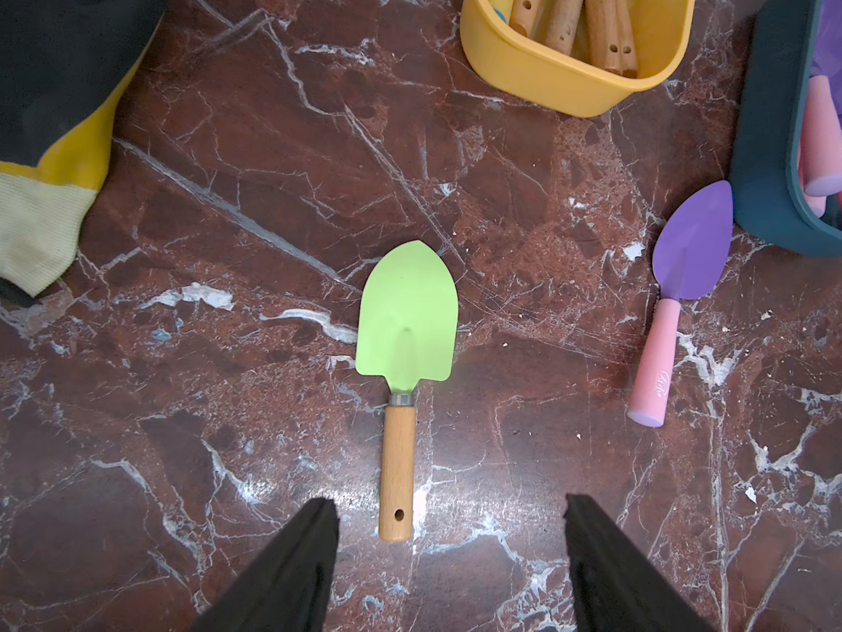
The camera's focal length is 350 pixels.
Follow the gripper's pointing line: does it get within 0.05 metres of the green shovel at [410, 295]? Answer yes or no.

yes

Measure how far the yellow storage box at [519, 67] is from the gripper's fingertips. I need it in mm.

264 millimetres

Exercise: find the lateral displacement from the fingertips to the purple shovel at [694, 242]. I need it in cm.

22.1 centimetres to the right

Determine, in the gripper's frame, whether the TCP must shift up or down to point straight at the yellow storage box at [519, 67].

up

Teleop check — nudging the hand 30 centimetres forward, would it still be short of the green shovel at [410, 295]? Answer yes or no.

no

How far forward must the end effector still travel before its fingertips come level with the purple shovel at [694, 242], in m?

0.249 metres

